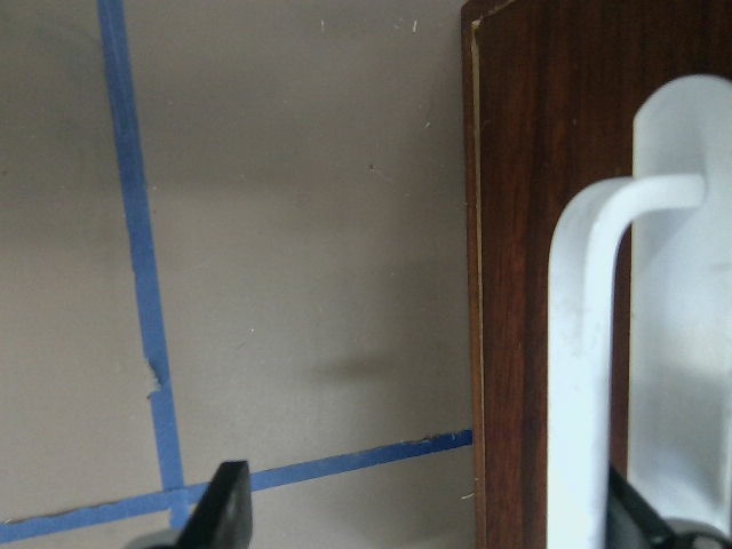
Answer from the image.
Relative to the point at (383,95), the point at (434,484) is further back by four centimetres.
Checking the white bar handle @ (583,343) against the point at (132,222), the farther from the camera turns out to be the point at (132,222).
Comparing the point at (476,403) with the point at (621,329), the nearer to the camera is the point at (621,329).
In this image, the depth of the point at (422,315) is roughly twenty-eight centimetres.
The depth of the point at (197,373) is twenty-five centimetres.
